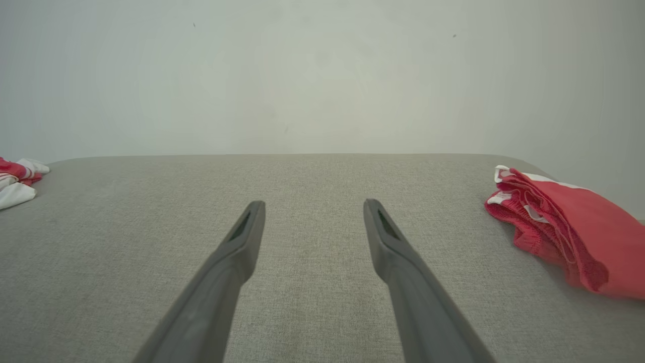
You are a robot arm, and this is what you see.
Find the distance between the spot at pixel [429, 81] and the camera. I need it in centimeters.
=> 56.2 centimeters
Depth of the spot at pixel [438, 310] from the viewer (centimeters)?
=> 6.2 centimeters
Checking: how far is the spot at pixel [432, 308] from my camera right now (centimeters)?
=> 6.3 centimeters
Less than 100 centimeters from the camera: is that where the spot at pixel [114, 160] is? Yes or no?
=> Yes
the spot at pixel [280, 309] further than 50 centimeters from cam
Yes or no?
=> No
